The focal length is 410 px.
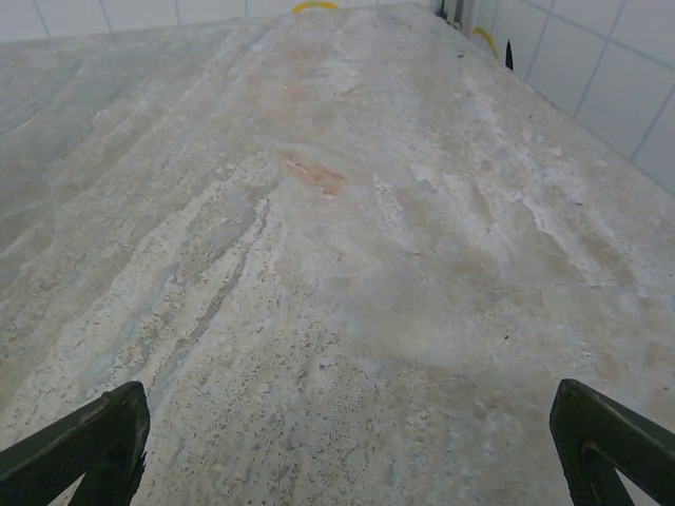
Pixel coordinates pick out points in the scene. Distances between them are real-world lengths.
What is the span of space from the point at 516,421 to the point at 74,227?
219 millimetres

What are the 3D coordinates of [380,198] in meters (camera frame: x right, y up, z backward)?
(0.021, 0.029, -0.220)

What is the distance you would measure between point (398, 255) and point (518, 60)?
34.8 cm

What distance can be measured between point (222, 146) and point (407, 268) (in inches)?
5.83

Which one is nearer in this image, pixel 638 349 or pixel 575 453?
pixel 575 453

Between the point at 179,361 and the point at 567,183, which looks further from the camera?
the point at 567,183

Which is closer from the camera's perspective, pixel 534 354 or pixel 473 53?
pixel 534 354

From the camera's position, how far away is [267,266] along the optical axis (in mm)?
187

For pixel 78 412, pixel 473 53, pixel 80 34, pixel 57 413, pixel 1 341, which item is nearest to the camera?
pixel 78 412

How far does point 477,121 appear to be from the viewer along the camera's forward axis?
0.904 ft

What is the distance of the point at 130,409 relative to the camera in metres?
0.087

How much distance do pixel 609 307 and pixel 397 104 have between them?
0.630ft

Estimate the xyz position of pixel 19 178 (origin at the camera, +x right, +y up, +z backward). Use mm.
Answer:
(-189, 44, -239)

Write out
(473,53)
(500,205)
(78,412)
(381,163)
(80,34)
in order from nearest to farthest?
(78,412) < (500,205) < (381,163) < (473,53) < (80,34)

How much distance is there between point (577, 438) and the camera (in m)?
0.084

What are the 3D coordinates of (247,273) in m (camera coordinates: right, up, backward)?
(-0.042, -0.009, -0.185)

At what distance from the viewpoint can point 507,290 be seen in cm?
17.6

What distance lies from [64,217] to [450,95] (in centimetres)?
26.1

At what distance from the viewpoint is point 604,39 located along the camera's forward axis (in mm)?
323

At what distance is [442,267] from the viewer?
0.608 feet

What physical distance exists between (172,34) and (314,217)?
319mm

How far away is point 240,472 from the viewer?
5.01 inches

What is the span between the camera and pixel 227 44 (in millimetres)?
382
